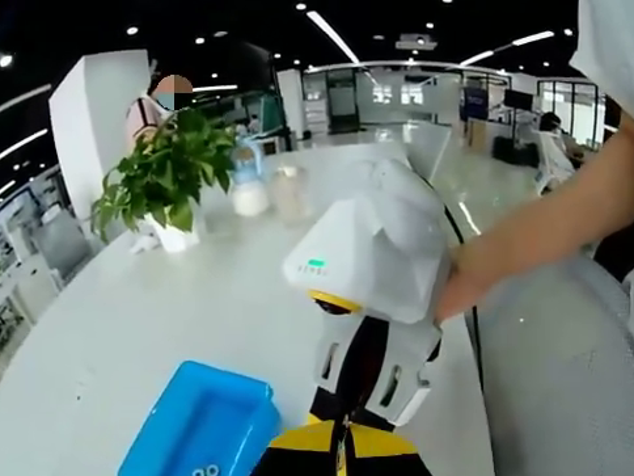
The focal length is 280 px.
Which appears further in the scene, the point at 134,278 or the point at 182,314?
the point at 134,278

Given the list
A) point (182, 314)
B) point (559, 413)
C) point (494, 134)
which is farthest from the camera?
point (494, 134)

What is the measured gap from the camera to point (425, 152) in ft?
3.71

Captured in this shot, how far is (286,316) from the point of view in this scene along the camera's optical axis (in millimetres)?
383

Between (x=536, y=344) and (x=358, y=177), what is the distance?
0.33 meters

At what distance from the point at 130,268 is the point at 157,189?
27.3 centimetres

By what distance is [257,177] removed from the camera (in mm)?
727

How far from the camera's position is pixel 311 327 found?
358 millimetres

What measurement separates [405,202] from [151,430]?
0.999 ft

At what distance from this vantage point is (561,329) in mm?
261

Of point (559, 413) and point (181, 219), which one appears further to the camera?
point (181, 219)

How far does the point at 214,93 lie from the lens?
16.061 ft

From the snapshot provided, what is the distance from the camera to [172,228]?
628 millimetres

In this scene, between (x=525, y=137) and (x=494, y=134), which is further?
(x=494, y=134)

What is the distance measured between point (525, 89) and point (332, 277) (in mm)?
7075

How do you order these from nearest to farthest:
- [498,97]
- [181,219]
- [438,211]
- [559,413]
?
[438,211] → [559,413] → [181,219] → [498,97]

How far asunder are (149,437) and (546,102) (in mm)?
7237

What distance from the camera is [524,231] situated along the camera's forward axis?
17.7 cm

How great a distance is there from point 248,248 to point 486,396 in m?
0.52

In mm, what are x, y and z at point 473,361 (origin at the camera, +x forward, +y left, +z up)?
(259, -180, -137)

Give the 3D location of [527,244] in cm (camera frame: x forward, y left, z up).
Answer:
(17.5, -16.5, 0.2)

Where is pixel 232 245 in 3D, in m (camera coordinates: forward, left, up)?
(0.618, 0.194, -0.013)

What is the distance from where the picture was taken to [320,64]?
5.25m
